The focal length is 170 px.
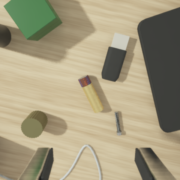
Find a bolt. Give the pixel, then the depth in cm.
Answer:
(117, 124), 23.1 cm

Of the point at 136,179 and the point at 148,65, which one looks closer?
the point at 148,65

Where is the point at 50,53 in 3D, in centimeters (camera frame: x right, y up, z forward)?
(-5.2, 4.7, 21.3)

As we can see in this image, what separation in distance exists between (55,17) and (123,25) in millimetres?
85

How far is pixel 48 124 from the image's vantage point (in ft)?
0.782

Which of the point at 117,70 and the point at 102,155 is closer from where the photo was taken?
the point at 117,70

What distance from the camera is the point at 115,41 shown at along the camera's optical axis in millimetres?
200

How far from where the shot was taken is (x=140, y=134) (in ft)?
0.794

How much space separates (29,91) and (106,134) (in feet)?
0.412

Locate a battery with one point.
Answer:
[91,93]

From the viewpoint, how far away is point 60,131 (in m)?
0.241

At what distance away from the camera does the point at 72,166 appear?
0.827 ft

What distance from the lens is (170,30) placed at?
0.199 m

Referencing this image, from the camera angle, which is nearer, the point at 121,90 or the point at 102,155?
the point at 121,90

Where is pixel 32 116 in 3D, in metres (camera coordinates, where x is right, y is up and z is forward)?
(-0.075, -0.034, 0.214)

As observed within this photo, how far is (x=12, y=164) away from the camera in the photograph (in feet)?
0.837

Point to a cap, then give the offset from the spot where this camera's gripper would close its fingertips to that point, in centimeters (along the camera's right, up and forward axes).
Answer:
(34, 124), offset (-7.3, 0.2, 9.1)

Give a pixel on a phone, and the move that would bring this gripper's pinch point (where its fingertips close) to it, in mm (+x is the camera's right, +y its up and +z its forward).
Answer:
(175,65), offset (102, 75, 92)

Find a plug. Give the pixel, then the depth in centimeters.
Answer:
(115,57), 20.2 centimeters

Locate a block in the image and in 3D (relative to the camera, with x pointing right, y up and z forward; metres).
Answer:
[33,17], at (-0.057, 0.073, 0.166)

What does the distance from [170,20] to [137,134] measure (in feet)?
0.502

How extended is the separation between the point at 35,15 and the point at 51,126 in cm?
14.7

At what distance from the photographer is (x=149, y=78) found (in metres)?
0.215
